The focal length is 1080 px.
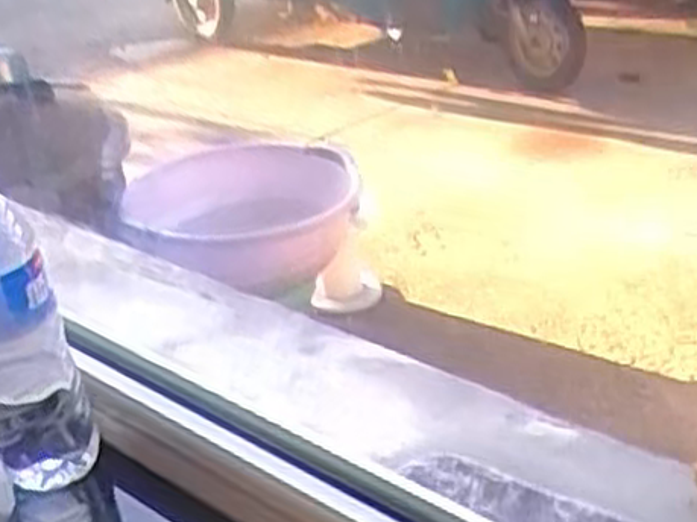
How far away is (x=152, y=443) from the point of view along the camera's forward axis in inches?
27.11

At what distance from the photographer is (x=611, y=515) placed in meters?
0.615

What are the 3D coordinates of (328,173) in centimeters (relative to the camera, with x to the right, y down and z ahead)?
(-4.0, -17.5, 218.0)

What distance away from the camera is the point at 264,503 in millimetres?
626

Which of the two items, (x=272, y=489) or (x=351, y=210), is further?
(x=351, y=210)

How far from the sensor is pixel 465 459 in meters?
0.672

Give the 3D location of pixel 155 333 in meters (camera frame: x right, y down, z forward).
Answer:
(-0.156, 0.058, 0.879)

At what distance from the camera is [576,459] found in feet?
2.220

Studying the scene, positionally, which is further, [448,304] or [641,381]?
[448,304]

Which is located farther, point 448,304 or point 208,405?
point 448,304

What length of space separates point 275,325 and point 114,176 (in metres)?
1.541

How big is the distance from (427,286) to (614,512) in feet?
6.893

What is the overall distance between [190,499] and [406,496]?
0.175 metres

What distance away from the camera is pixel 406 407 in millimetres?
754

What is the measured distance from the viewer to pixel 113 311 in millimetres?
910

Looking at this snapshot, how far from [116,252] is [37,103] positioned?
1307 millimetres

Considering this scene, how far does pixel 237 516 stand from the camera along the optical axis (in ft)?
2.149

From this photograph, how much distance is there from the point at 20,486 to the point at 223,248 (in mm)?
1302

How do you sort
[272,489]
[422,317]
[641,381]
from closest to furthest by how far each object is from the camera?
[272,489]
[641,381]
[422,317]

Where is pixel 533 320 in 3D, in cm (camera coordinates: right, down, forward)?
(38.6, 12.5, 225.7)

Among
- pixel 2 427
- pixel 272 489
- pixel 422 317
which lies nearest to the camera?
pixel 272 489

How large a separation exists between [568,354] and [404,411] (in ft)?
5.283

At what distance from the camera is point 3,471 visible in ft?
2.361
